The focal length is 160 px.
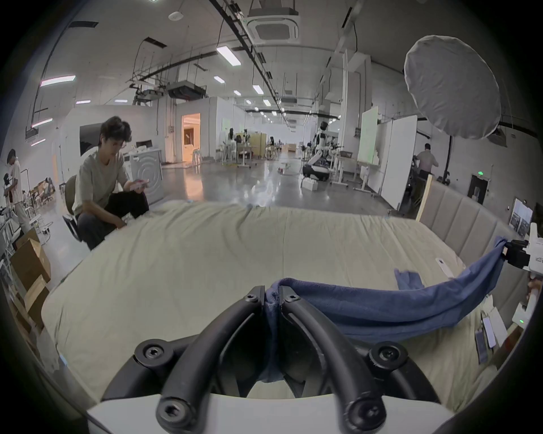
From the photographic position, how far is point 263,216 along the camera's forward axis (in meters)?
0.888

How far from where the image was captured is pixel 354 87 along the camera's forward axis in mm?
4007

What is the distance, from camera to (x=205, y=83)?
489.4cm

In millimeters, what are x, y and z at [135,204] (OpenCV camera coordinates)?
(-973, -93, 882)

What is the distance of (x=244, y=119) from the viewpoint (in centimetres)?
645.6

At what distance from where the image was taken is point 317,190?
10.558 ft

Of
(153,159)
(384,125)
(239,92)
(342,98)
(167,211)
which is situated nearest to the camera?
(167,211)

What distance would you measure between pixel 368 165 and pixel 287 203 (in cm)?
277.4

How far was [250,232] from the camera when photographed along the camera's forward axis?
720mm

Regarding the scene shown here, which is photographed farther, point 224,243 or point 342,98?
point 342,98

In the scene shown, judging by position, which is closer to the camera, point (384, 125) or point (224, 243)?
point (224, 243)

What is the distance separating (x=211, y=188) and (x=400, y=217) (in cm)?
371.5

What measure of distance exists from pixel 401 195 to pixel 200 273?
3.075 metres

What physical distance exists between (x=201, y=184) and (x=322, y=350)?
3.849 m

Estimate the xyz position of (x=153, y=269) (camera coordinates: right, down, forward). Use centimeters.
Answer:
(-41.4, 18.2, 44.9)

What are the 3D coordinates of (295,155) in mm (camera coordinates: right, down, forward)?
(996, -2594, 6377)

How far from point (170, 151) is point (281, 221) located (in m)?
7.443

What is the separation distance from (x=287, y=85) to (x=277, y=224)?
7863 millimetres

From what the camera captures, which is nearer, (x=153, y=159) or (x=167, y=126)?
(x=153, y=159)

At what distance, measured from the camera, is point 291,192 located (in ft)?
9.868

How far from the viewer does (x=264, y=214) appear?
2.994 feet

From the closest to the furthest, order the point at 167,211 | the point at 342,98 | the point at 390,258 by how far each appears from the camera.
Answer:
1. the point at 390,258
2. the point at 167,211
3. the point at 342,98

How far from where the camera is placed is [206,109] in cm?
554.4
